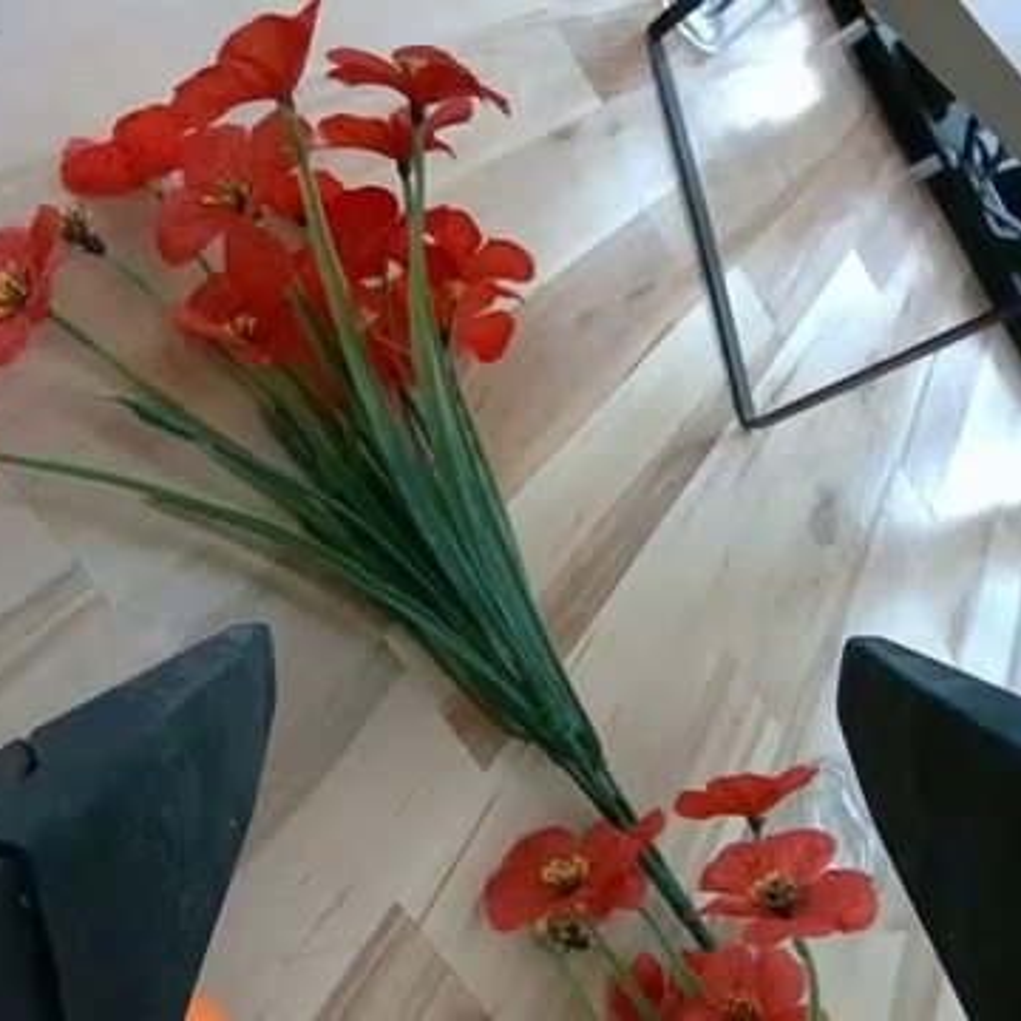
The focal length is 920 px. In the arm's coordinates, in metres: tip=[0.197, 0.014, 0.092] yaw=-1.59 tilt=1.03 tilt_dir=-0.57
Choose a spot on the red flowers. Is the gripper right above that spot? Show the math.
Red flowers: pixel (293, 270)
Where the gripper would land: (186, 796)
Offset right in the picture ~ -0.011 m, ignoring height (the point only appears right of the landing spot because of the viewpoint)
Offset up in the picture ~ 0.100 m
Picture right, in the arm's axes = (cos(yaw), sin(yaw)) = (cos(-1.59), sin(-1.59)) = (-0.019, -1.000)
Picture up, in the arm's axes = (-sin(yaw), cos(yaw)) = (1.000, -0.019)
Move = offset right * picture right + offset up * picture up = -0.011 * (-0.019, -1.000) + 0.100 * (1.000, -0.019) = (0.100, 0.009) m
Goal = tip + move = (0.197, 0.014) + (0.100, 0.009) = (0.297, 0.023) m
Distance to move = sqrt(0.100**2 + 0.009**2) = 0.100 m
Lined up (within 0.02 m)? 0.100 >= 0.02, so no
